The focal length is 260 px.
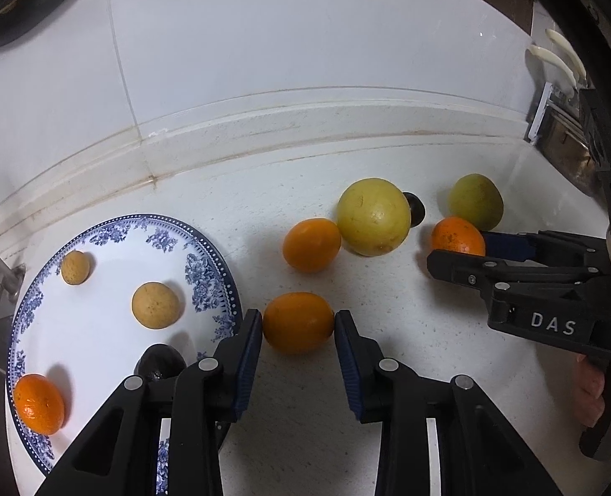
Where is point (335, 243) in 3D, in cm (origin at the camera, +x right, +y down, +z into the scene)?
(1.8, -0.3, 15.1)

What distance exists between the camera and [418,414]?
0.052 meters

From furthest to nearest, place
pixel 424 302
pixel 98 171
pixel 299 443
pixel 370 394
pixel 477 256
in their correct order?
pixel 98 171 → pixel 424 302 → pixel 477 256 → pixel 299 443 → pixel 370 394

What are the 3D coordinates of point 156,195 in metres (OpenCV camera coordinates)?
(-0.146, -0.052, 0.218)

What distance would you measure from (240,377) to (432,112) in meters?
0.371

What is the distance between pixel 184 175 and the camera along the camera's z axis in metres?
0.237

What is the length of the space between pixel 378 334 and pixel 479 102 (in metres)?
0.427

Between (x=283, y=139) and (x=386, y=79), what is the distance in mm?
150

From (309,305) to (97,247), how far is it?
0.599ft

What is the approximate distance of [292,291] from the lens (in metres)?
0.153

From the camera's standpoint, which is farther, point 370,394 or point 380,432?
point 380,432

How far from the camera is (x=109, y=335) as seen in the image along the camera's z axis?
0.398 ft

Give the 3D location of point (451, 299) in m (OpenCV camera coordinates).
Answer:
(0.097, 0.034, 0.148)

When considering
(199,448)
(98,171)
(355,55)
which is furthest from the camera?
(355,55)

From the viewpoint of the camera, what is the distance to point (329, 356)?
0.126m

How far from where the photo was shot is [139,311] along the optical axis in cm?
11.5

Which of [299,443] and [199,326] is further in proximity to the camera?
[199,326]

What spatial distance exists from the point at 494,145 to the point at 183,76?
0.461m

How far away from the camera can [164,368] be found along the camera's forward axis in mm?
95

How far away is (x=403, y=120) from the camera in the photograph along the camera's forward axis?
0.285m

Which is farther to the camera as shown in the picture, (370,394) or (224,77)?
(224,77)

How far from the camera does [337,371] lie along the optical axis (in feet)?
0.396

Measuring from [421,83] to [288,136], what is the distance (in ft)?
0.653
